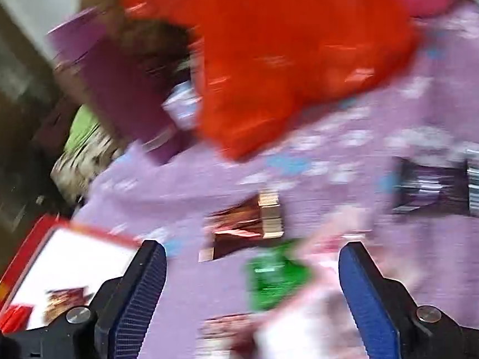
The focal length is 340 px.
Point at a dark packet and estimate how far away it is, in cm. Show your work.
Location: (250, 223)
Edges: (232, 207), (244, 247)
Span in the image = √((244 - 232)² + (247 - 207)²) = 42 px
Physical span ≈ 3.3 cm
Distance = focal length × physical span / span in the image = 340 × 3.3 / 42 = 26.7 cm
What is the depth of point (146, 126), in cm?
39.5
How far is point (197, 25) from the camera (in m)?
0.298
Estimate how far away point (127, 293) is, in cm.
8.2
